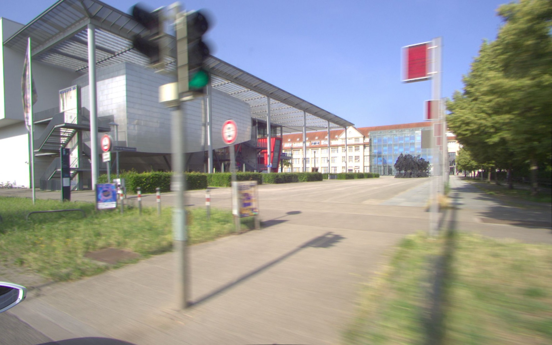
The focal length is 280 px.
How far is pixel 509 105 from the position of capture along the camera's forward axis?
9.75 metres

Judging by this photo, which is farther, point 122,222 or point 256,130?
point 256,130

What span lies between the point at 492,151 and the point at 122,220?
23.1 meters

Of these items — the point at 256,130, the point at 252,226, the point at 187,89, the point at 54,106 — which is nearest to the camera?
the point at 187,89

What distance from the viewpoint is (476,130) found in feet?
49.1

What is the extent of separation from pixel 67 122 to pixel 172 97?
1407 inches

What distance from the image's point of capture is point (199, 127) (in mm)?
40682

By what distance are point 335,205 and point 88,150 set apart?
108 ft

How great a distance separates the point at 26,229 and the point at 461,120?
18551mm

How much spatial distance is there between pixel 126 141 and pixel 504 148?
34039 mm

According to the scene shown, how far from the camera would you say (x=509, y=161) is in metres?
17.9

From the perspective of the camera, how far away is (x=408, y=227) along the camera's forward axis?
7421 mm

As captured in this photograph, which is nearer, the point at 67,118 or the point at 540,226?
the point at 540,226

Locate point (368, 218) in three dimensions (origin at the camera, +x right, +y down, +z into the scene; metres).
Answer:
(2.90, 1.23, 8.84)

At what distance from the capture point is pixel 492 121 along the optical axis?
14084mm

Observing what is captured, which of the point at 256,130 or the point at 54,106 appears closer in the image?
the point at 54,106

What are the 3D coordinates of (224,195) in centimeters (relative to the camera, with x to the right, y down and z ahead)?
(-354, 114, 1927)

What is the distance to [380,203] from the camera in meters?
12.5

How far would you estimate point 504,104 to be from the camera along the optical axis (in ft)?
30.2

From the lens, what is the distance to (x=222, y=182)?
2998 cm

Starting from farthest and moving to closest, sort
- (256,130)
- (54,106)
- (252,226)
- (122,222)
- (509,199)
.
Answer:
(256,130)
(54,106)
(509,199)
(122,222)
(252,226)

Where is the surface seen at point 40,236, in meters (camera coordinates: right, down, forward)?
(-5.44, 1.31, 6.52)

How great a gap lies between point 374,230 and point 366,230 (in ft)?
0.61
